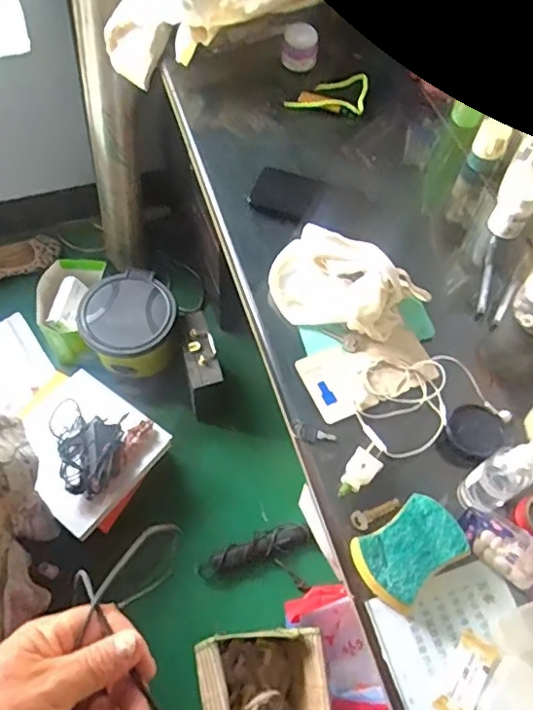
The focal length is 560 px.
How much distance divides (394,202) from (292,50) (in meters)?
0.350

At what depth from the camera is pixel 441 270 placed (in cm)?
109.2

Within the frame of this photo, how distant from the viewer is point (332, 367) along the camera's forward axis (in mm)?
667

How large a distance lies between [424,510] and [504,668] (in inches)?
6.01

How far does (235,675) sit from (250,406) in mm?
607

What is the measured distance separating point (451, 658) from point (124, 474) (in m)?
0.858

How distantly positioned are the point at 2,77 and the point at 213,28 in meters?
0.781

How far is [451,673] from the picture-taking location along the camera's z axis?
516mm

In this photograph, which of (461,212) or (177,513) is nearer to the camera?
(461,212)

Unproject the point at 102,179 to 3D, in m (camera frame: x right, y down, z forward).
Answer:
(-0.410, -0.439, 1.408)

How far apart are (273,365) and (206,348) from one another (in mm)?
669

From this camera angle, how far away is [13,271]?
1657 mm

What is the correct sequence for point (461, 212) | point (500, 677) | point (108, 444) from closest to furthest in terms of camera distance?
point (500, 677) → point (461, 212) → point (108, 444)

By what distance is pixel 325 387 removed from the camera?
0.657m

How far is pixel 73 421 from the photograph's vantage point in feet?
4.270

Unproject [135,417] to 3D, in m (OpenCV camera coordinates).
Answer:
(-0.297, 0.142, 1.278)

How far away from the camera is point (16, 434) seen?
1.006 metres

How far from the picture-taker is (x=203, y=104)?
3.204 ft

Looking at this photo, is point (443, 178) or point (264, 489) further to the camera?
point (264, 489)

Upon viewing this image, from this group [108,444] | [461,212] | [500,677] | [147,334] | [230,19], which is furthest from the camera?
[147,334]

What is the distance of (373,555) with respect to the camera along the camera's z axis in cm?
54.1

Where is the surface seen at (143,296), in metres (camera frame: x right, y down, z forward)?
(-0.296, -0.141, 1.353)

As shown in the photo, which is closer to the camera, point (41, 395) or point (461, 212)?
point (461, 212)
